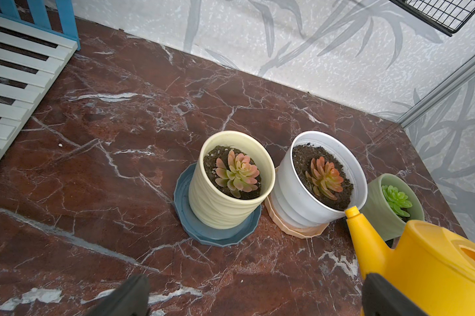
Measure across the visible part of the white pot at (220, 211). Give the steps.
True span ≈ 12.9 cm
Edges: (218, 228), (247, 135)
Span in pixels = √((247 - 218)² + (228 - 135)²) = 97 px
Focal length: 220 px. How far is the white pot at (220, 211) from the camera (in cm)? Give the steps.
Depth = focal length × true span / span in pixels = 220 × 12.9 / 97 = 29.3 cm
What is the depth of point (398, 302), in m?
0.076
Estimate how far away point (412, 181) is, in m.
0.644
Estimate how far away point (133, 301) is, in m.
0.087
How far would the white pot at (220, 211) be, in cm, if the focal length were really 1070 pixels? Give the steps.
Depth = focal length × true span / span in pixels = 1070 × 12.9 / 97 = 142.3 cm
